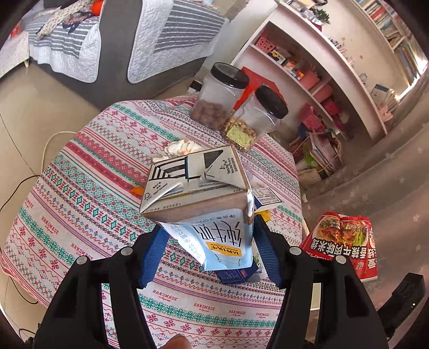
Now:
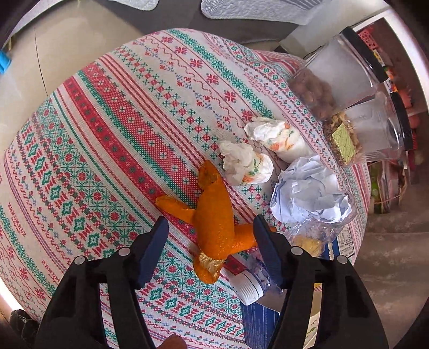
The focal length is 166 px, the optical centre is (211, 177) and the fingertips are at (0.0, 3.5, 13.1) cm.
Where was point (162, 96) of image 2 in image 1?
[122, 146]
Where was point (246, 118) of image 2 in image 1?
[165, 145]
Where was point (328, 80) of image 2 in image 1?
[218, 101]
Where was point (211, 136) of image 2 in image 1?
[149, 158]
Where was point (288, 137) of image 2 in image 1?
[187, 146]
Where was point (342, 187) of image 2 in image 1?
[247, 164]
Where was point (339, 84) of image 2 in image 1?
[224, 101]
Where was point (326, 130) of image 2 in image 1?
[222, 134]
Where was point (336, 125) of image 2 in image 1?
[228, 127]
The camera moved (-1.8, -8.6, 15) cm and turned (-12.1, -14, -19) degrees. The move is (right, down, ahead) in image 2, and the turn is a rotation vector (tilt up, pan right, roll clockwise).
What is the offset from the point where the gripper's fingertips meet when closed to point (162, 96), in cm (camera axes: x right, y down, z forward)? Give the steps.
In image 1: (122, 146)
Lens distortion: too large to triangulate
Depth by eye ~ 13.8 cm
Right of the camera ~ -4.6 cm
Down from the camera ~ -7.6 cm
From the fingertips = (right, down, depth) - fingertips = (-4.6, -7.6, 13.8) - (0.0, 3.5, 13.1) = (-4.6, -11.1, 0.7) cm
Between the fingers? no
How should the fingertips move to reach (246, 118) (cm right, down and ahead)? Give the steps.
In image 1: (165, 145)
Lens distortion: too large to triangulate
Depth by eye ~ 17.0 cm
Right of the camera ~ 3.8 cm
Down from the camera ~ -6.5 cm
From the fingertips = (right, down, depth) - fingertips = (3.8, -6.5, 17.0) - (0.0, 3.5, 13.1) = (3.8, -10.0, 3.9) cm
Between the fingers? no
